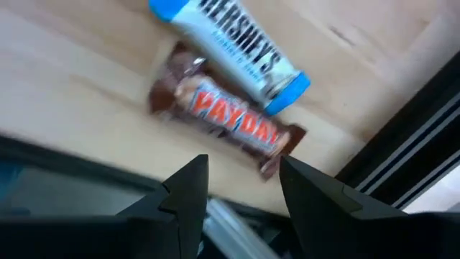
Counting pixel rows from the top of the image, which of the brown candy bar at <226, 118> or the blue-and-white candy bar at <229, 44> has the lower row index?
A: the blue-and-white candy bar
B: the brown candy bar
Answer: A
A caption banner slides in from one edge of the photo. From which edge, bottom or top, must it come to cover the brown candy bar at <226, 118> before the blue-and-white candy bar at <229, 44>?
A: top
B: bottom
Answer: B
